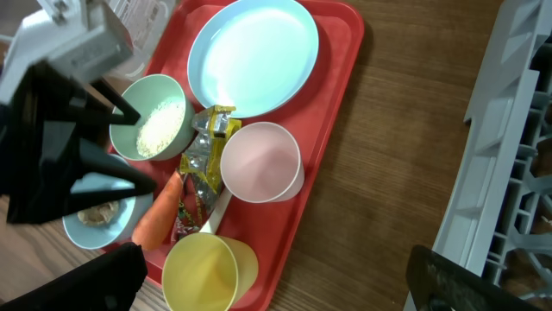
Splitting the photo into two halves along a vertical line through the gripper, is the carrot located at (x=156, y=224) found in the left or right part?

left

If you swept your gaze across the photo from one side edge to the other, which edge, left or right, should you start from to reach the pale blue bowl located at (x=90, y=238) as early as possible?

left

Should a rope on the carrot located at (x=156, y=224) be pulled rightwards to centre it in the frame?

yes

